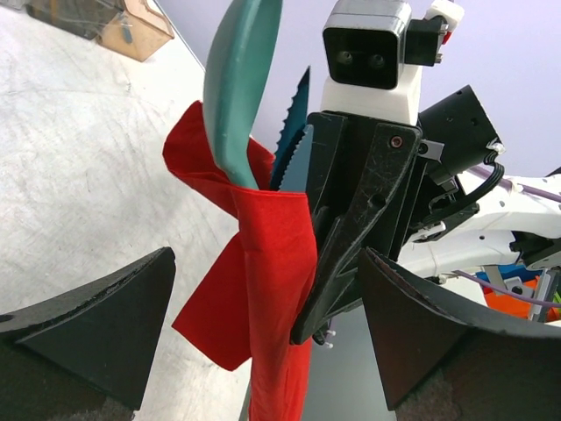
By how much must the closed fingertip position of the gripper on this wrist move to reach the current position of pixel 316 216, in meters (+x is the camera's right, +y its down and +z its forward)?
(0.026, -0.016, 0.041)

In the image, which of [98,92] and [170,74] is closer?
[98,92]

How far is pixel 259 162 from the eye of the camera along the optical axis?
0.355ft

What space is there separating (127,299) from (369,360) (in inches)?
28.43

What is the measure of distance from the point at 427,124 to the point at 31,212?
33.1 centimetres

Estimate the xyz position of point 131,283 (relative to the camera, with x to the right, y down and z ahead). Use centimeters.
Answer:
(-4.5, 2.1, 10.5)

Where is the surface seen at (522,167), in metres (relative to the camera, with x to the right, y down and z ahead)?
(0.507, -0.098, 0.707)

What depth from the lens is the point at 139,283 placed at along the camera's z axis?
0.11 m

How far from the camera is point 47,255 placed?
0.29 metres

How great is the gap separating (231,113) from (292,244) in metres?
0.05

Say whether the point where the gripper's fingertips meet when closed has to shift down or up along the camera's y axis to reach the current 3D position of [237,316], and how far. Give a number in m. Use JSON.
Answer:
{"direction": "down", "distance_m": 0.028}

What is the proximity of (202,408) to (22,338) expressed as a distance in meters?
0.35

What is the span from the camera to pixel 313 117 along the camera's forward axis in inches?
7.76

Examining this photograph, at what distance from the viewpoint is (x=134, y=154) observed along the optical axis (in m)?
0.42

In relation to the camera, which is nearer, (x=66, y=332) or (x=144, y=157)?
(x=66, y=332)

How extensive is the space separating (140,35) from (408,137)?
0.42 meters

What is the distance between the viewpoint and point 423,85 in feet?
2.13

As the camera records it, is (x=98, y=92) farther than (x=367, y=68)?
Yes

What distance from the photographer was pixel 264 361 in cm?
14.2

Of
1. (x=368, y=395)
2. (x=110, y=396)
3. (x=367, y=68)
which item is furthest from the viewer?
(x=368, y=395)

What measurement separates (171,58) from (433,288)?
0.59 metres

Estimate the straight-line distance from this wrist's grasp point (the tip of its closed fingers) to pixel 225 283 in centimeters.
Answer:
2.3

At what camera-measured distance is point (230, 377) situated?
406 mm

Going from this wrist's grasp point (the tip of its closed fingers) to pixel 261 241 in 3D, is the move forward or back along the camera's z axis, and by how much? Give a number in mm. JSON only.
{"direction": "back", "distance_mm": 48}

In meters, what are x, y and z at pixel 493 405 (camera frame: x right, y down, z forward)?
(0.038, 0.034, 0.060)

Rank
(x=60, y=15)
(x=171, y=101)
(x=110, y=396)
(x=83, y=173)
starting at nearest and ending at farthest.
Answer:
(x=110, y=396)
(x=83, y=173)
(x=60, y=15)
(x=171, y=101)

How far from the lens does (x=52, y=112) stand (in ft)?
1.14
